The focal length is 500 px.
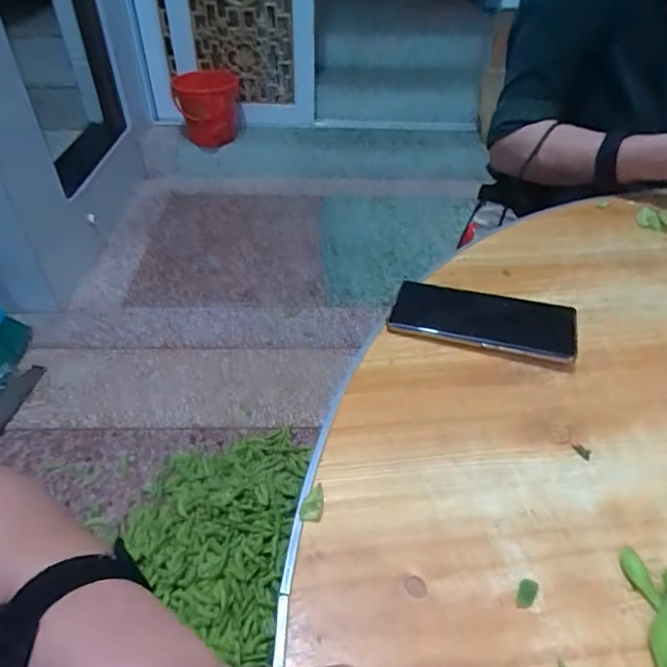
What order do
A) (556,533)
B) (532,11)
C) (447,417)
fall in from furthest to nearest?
(532,11) → (447,417) → (556,533)

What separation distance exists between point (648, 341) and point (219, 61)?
91.32 inches

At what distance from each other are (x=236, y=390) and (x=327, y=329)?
15.42 inches

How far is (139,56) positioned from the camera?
2356mm

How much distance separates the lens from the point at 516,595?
11.59 inches

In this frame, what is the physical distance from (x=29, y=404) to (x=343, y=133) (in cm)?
178.7

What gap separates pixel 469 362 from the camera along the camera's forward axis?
43.9 centimetres

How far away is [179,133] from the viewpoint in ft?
7.881

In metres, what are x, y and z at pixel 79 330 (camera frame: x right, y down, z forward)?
(-0.804, -0.008, 1.586)

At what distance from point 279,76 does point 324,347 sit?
1347 millimetres

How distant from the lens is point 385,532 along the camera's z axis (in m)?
0.321

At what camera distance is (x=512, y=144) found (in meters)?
0.749

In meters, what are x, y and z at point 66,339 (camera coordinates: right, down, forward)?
(-0.829, 0.020, 1.553)

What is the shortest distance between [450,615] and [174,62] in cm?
253.2

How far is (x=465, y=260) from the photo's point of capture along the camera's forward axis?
563 millimetres

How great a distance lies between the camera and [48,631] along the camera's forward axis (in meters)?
0.210

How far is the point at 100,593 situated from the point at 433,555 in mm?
188

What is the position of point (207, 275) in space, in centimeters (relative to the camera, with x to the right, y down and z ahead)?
(-47.4, -21.9, 187.8)

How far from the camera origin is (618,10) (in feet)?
2.178

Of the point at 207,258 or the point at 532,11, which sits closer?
the point at 532,11

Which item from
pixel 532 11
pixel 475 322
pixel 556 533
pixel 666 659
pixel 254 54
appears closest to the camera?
pixel 666 659

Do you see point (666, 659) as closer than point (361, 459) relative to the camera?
Yes

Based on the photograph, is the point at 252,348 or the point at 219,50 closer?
the point at 252,348
